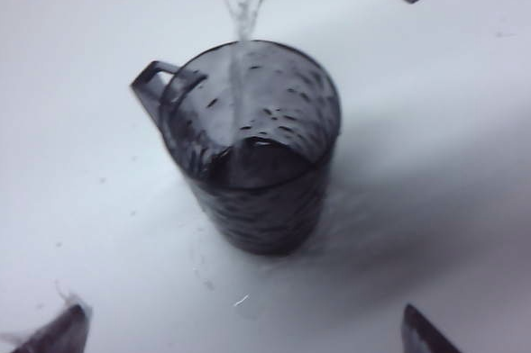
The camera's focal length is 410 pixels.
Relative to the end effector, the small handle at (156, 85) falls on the left.
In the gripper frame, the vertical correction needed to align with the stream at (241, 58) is 1.0 inches up.
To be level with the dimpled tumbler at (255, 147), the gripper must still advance 6.3 inches.
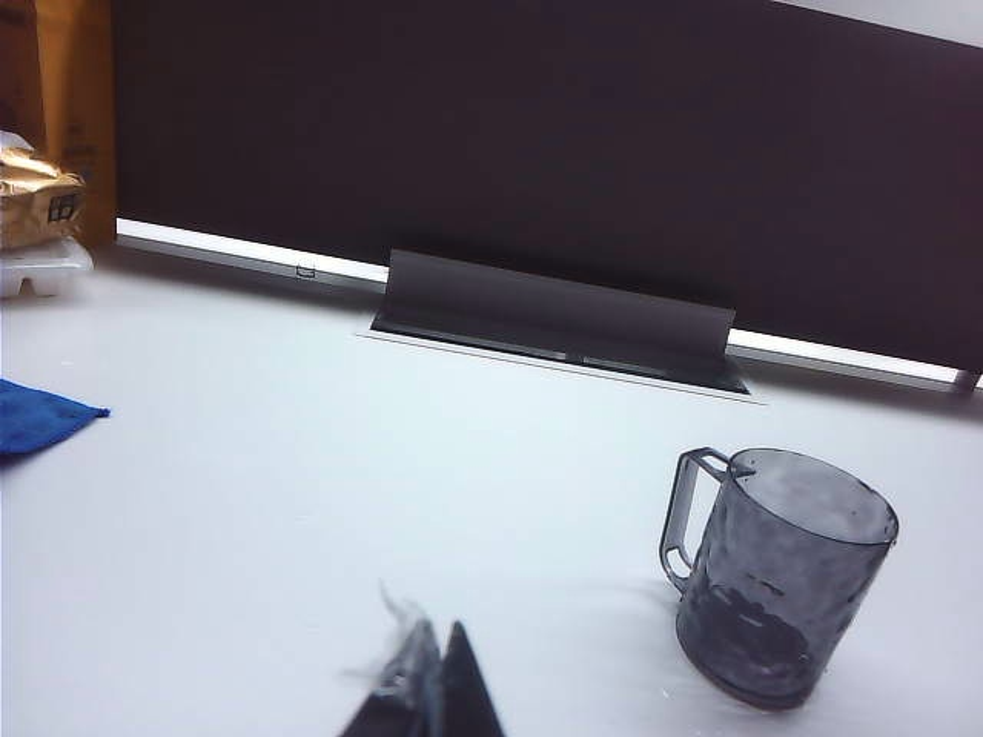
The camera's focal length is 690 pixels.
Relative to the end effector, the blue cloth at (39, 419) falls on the left.
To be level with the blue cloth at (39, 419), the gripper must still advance 11.3 inches.
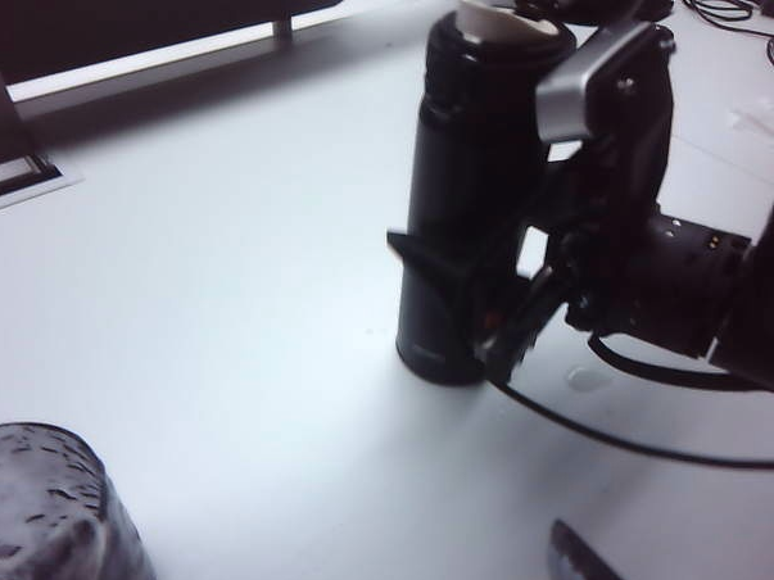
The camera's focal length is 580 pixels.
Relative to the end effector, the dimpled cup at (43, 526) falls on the left.
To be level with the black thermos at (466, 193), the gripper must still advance 7.4 inches.
